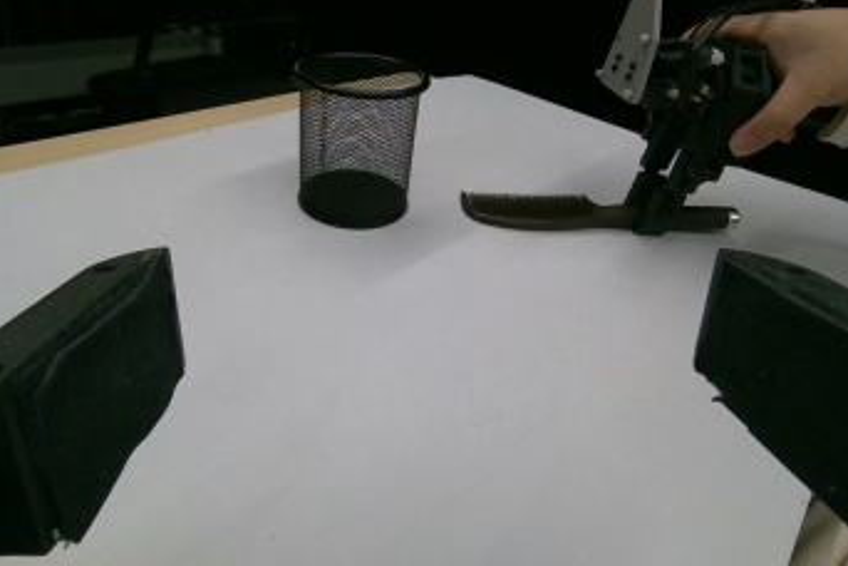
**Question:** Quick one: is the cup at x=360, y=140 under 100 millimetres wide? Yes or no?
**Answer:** yes

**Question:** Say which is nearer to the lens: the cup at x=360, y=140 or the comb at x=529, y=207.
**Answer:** The cup is nearer.

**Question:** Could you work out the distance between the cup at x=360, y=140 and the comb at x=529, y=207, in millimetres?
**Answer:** Approximately 144 millimetres.

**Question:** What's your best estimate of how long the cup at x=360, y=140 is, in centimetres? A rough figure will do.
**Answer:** I'd say 13 centimetres.

